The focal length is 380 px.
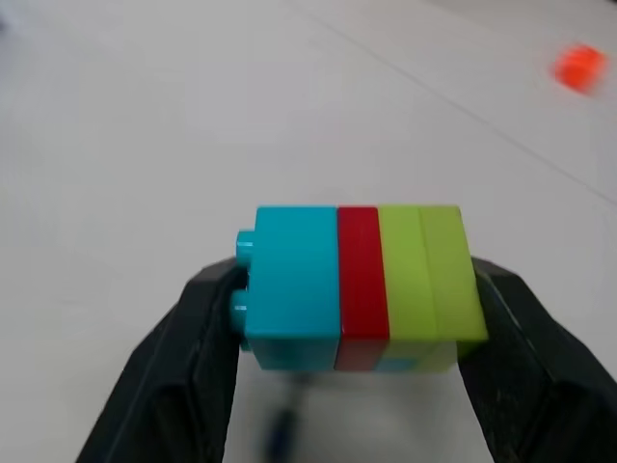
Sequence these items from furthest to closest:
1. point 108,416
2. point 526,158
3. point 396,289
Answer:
point 526,158
point 396,289
point 108,416

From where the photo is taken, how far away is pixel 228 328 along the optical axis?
0.253 ft

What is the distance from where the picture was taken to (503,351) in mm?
69

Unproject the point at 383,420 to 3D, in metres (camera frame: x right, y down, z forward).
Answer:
(0.021, 0.052, 0.103)

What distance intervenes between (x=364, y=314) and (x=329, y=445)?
0.170ft

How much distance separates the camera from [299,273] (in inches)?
3.14

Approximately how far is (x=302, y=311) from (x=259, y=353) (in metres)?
0.01

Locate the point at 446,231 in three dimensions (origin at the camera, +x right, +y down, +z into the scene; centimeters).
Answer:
(3.2, 0.0, 8.6)

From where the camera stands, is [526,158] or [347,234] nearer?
[347,234]

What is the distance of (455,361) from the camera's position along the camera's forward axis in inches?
3.27

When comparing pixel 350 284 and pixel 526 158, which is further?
pixel 526 158

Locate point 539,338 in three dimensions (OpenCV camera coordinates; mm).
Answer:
(39, 18, 64)

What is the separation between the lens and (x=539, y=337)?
6.4 centimetres

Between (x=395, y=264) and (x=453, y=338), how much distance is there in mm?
18

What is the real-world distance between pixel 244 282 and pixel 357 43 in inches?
8.24

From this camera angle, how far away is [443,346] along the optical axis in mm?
75

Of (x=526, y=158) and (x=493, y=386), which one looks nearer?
(x=493, y=386)

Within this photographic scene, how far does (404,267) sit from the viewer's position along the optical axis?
8.1 cm

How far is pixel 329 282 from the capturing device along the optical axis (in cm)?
7.9

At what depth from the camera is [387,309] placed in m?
0.07

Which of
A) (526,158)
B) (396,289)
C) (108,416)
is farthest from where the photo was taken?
(526,158)

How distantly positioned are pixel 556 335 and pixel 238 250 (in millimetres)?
63
